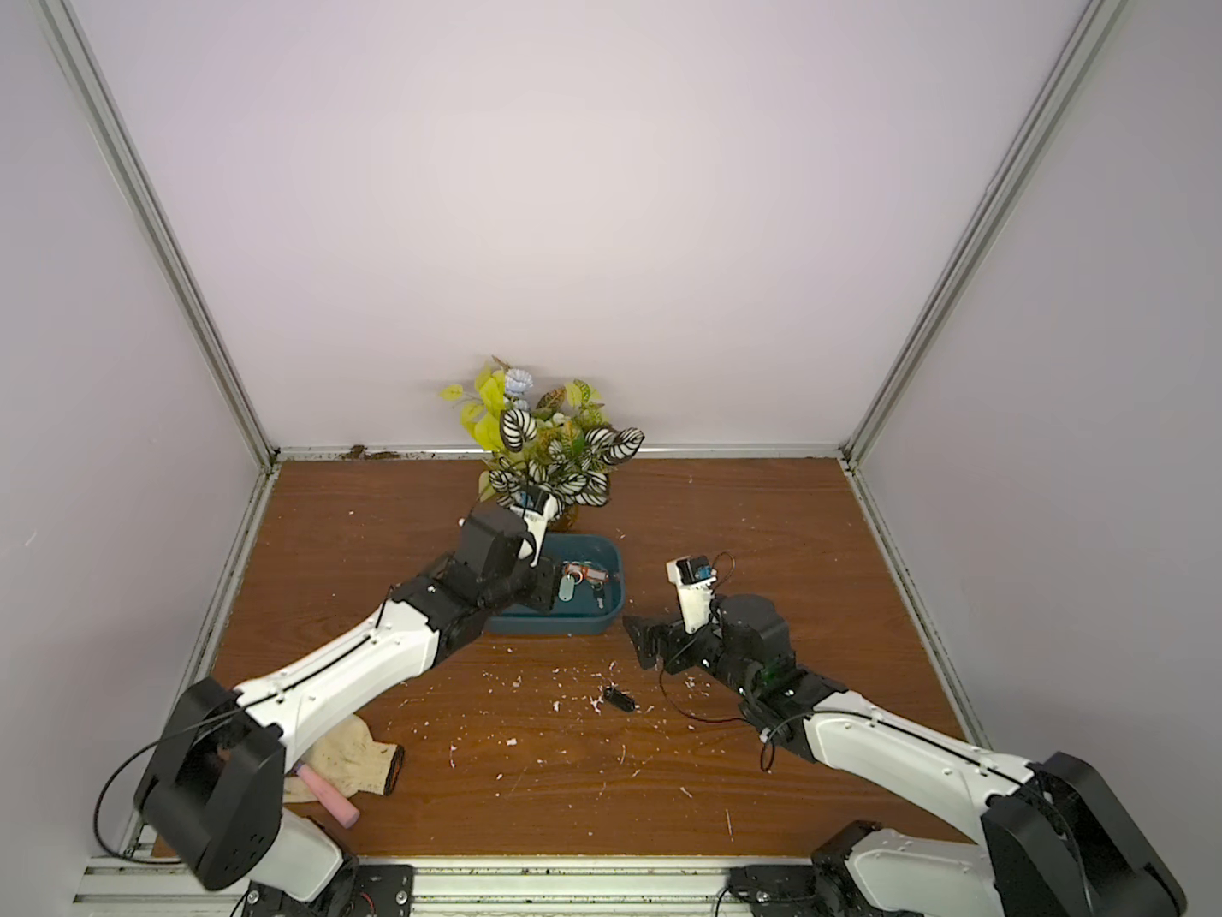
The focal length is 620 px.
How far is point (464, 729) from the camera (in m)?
0.890
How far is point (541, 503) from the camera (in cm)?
74.2
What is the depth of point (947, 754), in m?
0.500
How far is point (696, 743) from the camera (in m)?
0.875
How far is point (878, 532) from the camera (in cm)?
117.5
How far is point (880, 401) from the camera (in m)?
1.146
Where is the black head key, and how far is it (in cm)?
(615, 697), 90.9 cm
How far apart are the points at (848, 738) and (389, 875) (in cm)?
56.3
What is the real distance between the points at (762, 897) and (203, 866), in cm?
63.9
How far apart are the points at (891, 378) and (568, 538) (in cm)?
64.5
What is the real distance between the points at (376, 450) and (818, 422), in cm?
89.1
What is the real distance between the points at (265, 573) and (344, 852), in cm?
57.1
